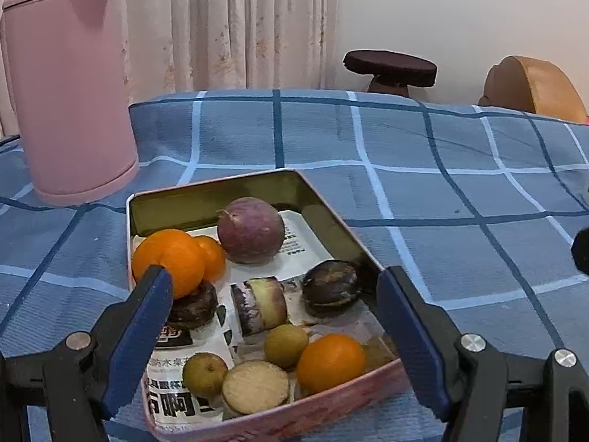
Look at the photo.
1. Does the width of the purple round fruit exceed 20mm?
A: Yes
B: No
A: Yes
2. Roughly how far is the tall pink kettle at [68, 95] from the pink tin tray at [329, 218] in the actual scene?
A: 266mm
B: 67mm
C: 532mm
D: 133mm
A: 266mm
